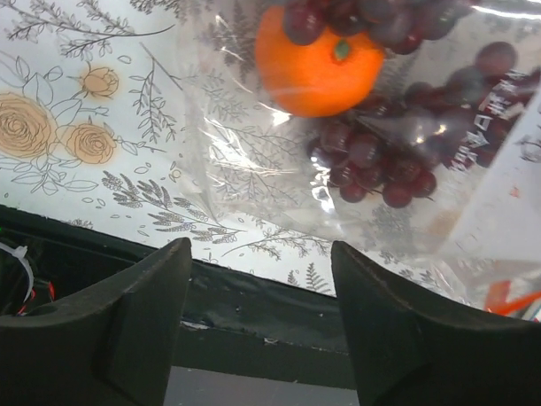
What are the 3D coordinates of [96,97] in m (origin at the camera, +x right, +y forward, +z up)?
(-0.106, 0.208, 0.064)

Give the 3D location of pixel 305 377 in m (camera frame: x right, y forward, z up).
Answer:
(0.039, 0.394, -0.199)

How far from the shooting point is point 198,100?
0.23m

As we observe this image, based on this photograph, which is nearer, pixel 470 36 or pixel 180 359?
pixel 470 36

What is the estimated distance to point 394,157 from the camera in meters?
0.20

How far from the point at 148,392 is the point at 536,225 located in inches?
7.68

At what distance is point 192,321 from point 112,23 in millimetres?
240

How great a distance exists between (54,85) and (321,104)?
0.16 meters

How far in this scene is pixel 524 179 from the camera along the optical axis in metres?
0.17

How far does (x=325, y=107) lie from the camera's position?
202 millimetres

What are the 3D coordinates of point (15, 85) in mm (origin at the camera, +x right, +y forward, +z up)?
(-146, 194, 67)

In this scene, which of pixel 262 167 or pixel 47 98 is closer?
pixel 47 98

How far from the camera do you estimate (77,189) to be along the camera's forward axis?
230mm

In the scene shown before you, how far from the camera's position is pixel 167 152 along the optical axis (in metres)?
0.24

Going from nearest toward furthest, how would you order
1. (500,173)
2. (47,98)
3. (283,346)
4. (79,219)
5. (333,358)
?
(500,173) → (47,98) → (79,219) → (283,346) → (333,358)

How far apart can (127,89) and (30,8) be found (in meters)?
0.06

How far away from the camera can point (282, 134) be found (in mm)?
253

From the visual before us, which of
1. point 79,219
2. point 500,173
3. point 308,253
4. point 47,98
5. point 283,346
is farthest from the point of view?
point 283,346

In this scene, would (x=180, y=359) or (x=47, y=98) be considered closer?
(x=47, y=98)

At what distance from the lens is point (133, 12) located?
19.4 centimetres

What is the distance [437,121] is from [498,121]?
1.06 inches

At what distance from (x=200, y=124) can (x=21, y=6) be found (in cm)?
11.2

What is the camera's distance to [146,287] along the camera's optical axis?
0.10 meters
